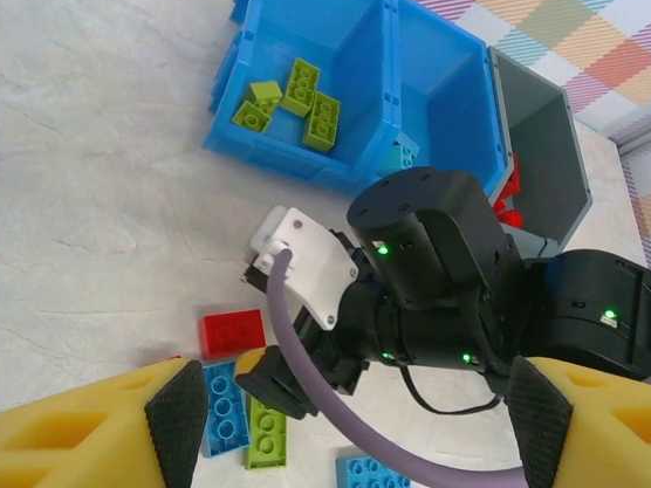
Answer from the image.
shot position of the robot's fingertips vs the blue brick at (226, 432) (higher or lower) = higher
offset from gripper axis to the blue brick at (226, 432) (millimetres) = left 95; down 227
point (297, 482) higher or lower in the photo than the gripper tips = lower
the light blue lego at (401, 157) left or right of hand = right
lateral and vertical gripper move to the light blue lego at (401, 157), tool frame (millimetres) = right 54; down 106
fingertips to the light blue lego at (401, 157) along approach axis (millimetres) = 432
